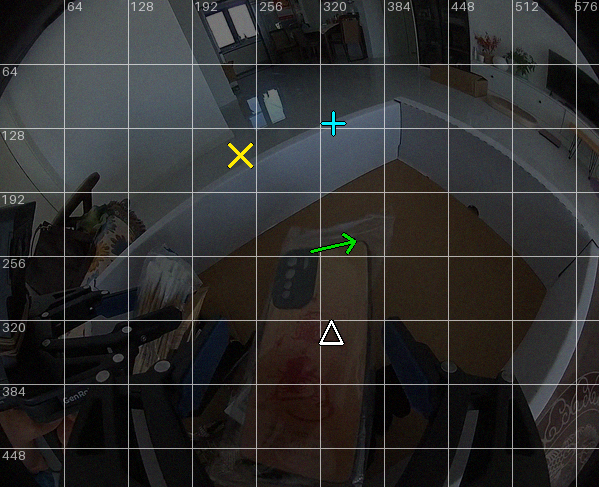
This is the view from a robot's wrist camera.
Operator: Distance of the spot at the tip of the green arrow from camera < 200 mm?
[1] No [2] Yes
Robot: 2
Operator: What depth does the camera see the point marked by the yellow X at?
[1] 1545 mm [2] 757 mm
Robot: 1
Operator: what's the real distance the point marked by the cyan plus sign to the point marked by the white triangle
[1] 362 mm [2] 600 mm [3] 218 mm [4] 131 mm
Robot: 3
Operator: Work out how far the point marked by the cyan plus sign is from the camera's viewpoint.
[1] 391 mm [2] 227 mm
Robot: 2
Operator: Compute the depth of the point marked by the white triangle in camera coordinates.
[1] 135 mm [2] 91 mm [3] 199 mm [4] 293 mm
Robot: 1
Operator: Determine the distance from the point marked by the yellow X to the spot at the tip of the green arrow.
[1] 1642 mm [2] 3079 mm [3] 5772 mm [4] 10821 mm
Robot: 1
